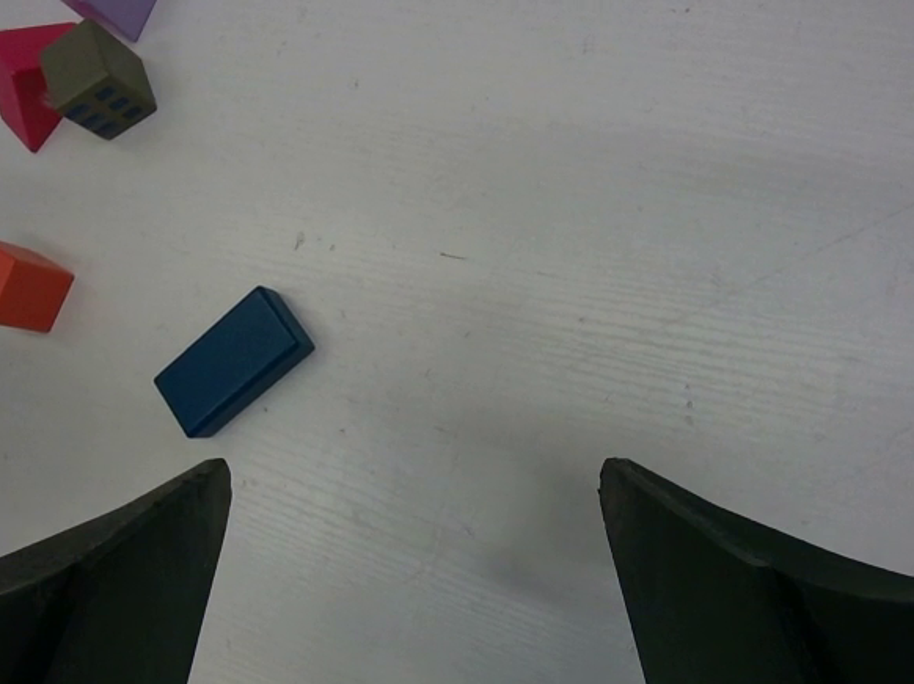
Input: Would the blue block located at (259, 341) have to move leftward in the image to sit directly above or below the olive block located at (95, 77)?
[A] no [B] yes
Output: B
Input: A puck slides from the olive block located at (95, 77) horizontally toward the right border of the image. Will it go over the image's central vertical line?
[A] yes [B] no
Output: A
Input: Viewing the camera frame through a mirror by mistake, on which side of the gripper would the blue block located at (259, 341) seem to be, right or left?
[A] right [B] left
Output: A
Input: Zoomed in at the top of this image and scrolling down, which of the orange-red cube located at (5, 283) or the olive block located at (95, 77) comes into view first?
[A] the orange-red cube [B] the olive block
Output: B
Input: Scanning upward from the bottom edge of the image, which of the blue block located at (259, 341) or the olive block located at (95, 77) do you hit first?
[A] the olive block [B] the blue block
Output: B
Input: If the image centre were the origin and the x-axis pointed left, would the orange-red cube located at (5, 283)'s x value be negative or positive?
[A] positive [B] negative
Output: A
